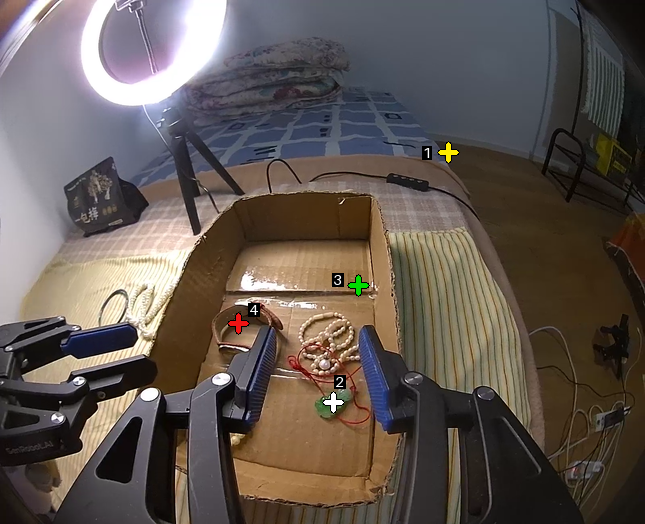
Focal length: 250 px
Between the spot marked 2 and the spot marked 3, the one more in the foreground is the spot marked 2.
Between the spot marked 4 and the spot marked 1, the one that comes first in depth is the spot marked 4.
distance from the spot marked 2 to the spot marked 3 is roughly 11.5 centimetres
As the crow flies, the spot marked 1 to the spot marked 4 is 149.0 centimetres.
